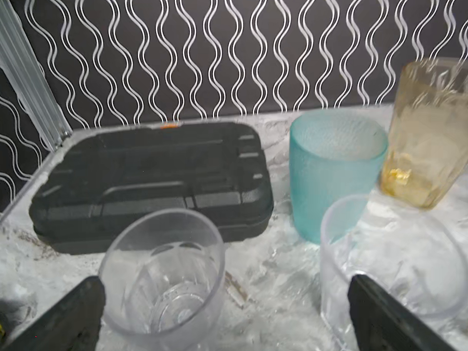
how much left or right till im lined up with the teal tumbler
Give it in inches. Format: JSON Positive means right.
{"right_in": 4.3}
How far should you strafe to line up with the black case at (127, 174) (inches)? Format: JSON Positive means right.
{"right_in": -4.2}
What's the distance from my viewpoint to the teal tumbler (inches)? Format: JSON
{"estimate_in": 10.0}
